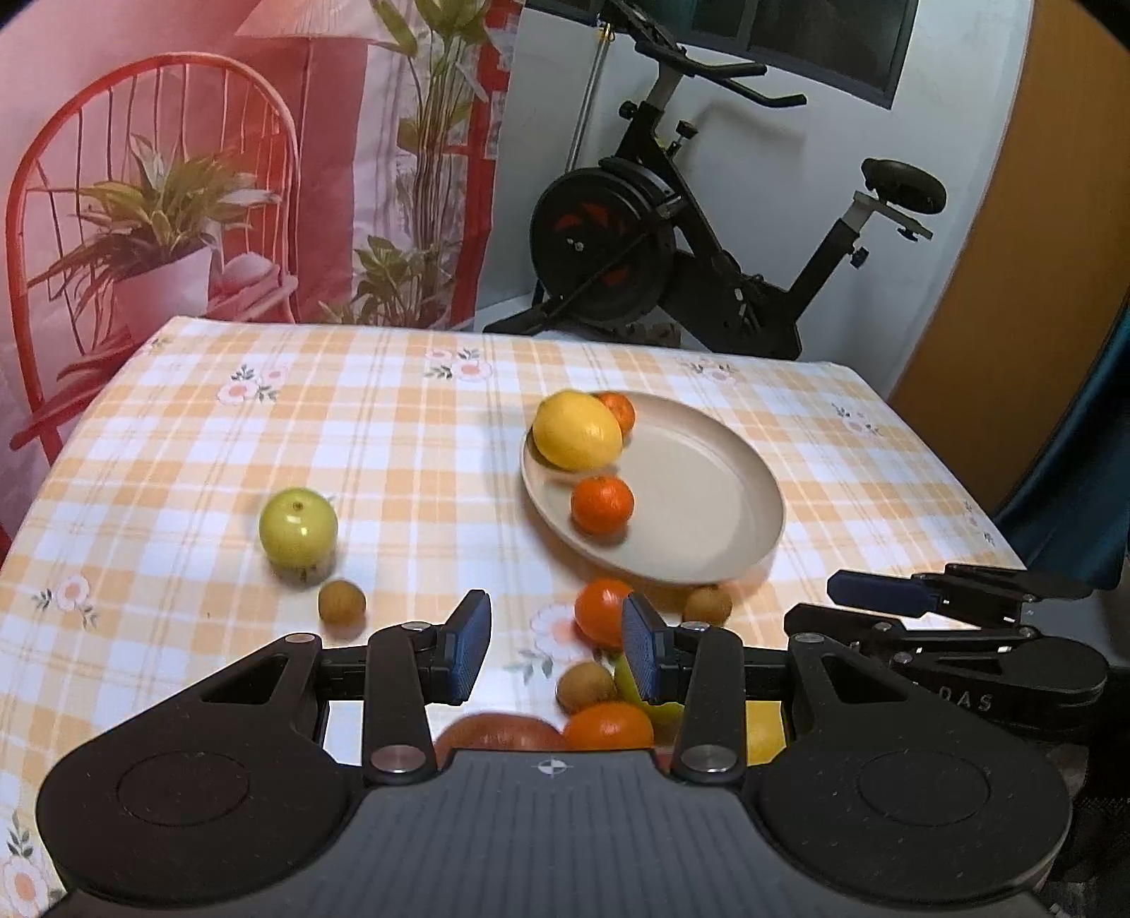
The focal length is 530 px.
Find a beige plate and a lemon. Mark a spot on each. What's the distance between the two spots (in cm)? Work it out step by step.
Beige plate: pixel (708, 517), depth ≈ 37.5 cm
Lemon: pixel (578, 435), depth ≈ 35.6 cm
Offset in the image plane ≈ 11.2 cm
Depth offset = 37.5 − 35.6 = 1.9 cm
Distance = √(offset in the image plane² + depth offset²) = √(11.2² + 1.9²) = 11.4 cm
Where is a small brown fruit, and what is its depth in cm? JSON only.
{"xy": [586, 683], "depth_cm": 24.5}
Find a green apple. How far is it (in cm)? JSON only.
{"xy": [296, 521], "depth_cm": 26.6}
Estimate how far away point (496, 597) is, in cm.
30.1
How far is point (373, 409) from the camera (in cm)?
40.9
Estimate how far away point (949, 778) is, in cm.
4.5
